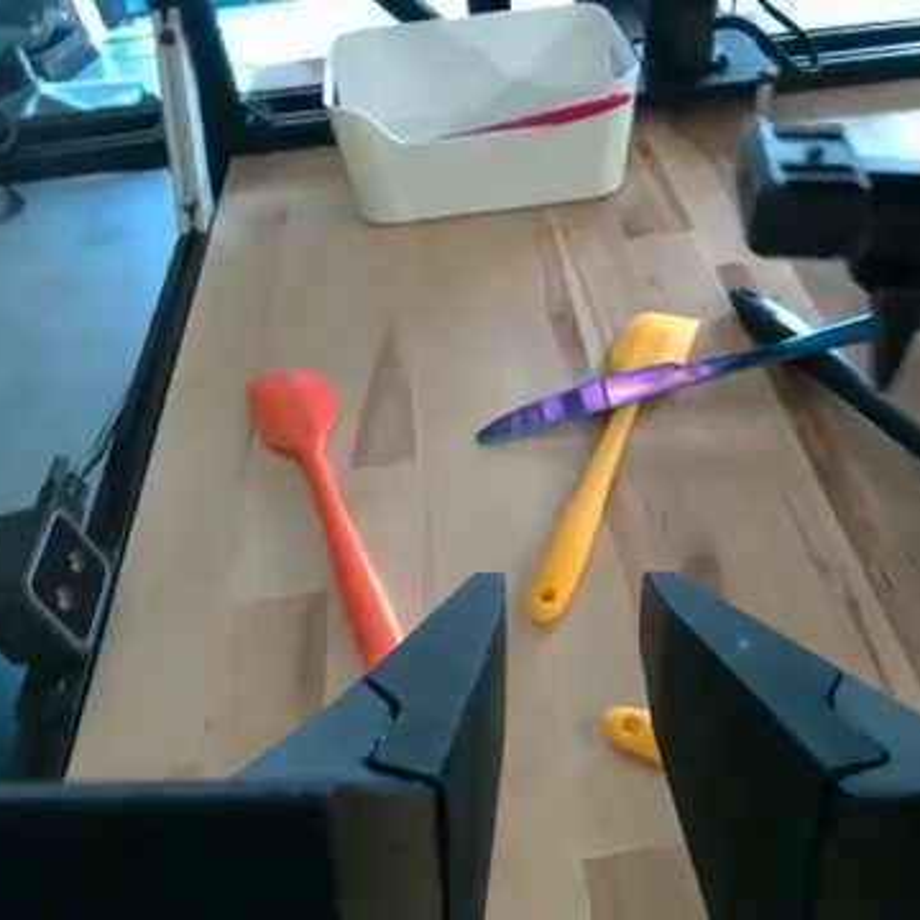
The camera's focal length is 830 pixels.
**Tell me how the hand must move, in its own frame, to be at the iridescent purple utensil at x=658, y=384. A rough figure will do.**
Right 6 centimeters; down 5 centimeters; forward 30 centimeters

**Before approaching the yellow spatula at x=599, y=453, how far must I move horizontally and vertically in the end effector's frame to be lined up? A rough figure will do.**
Right 3 centimeters; down 8 centimeters

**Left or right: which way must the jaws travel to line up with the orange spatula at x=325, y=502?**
Left

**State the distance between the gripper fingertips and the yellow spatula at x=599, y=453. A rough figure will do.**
About 28 centimeters

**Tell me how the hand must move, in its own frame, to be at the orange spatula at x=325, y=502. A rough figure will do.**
Left 9 centimeters; down 9 centimeters; forward 25 centimeters

